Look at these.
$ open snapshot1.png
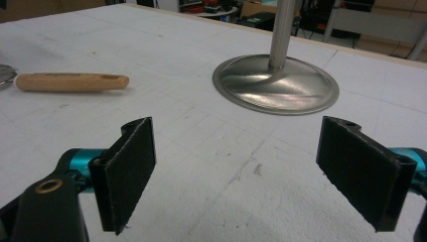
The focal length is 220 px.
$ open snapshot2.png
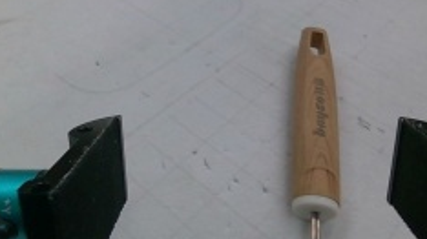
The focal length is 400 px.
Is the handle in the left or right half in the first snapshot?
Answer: left
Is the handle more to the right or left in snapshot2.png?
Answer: right
